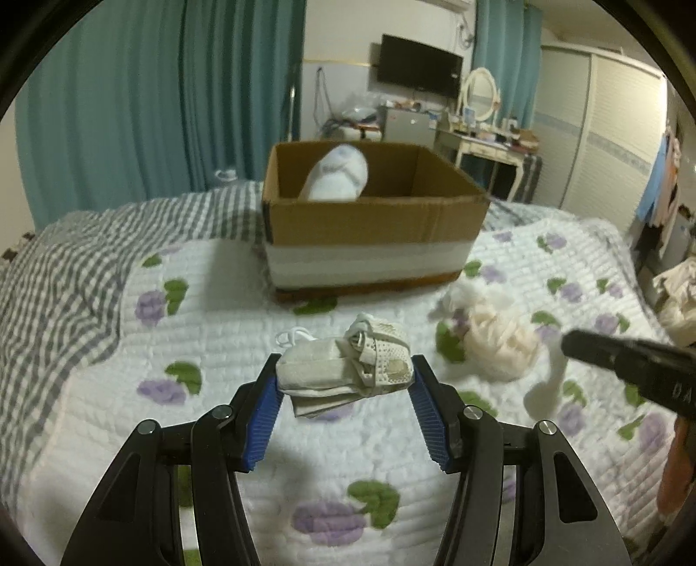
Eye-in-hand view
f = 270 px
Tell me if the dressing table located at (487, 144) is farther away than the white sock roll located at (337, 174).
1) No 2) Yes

2

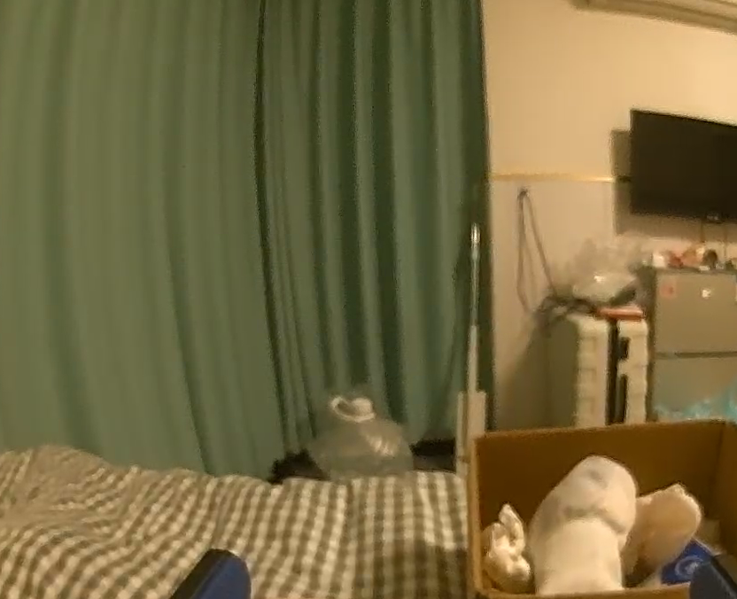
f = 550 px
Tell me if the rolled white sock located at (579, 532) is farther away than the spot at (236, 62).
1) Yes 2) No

2

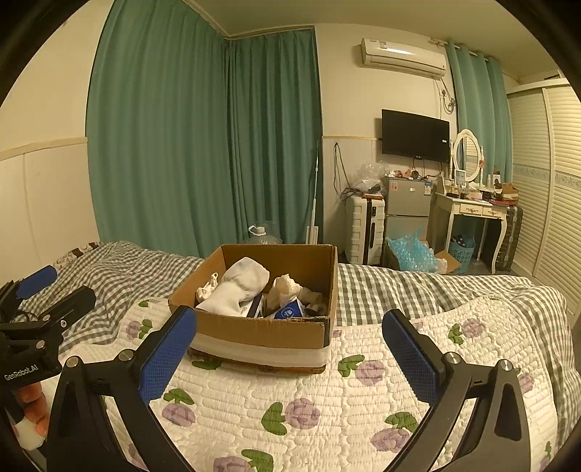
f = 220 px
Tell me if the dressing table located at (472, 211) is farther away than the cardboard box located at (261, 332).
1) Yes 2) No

1

